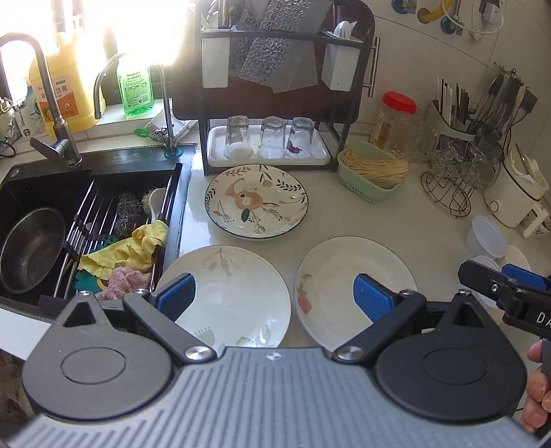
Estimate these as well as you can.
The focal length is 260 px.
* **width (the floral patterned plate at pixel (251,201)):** 0.184 m
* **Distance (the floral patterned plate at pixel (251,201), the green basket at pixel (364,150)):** 0.290 m
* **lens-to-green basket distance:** 0.560 m
